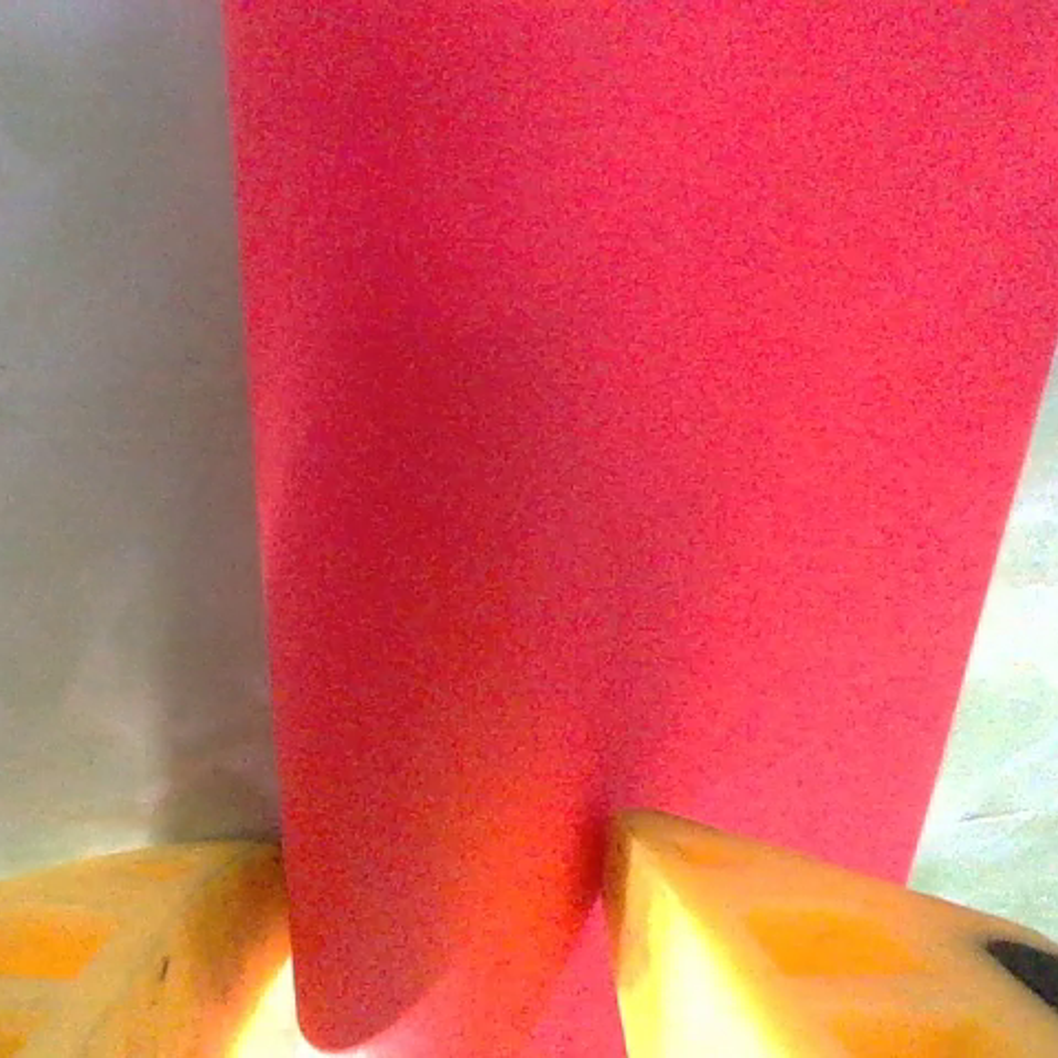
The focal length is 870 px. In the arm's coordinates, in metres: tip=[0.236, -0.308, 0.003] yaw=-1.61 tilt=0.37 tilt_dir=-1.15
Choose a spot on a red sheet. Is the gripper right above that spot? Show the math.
Red sheet: at (657, 307)
Going straight down, the gripper lands at: (424, 799)
Offset right in the image: about 0.019 m
Offset up in the image: about 0.053 m
Image right, in the arm's axes = (cos(yaw), sin(yaw)) = (cos(-1.61), sin(-1.61)) = (-0.039, -0.999)
Image up, in the arm's axes = (-sin(yaw), cos(yaw)) = (0.999, -0.039)
Move = offset right * image right + offset up * image up = 0.019 * (-0.039, -0.999) + 0.053 * (0.999, -0.039) = (0.052, -0.021) m
Target = tip + move = (0.236, -0.308) + (0.052, -0.021) = (0.288, -0.329) m
Length of the move = sqrt(0.052^2 + (-0.021)^2) = 0.056 m
Lined up (within 0.02 m)? 0.056 >= 0.02, so no
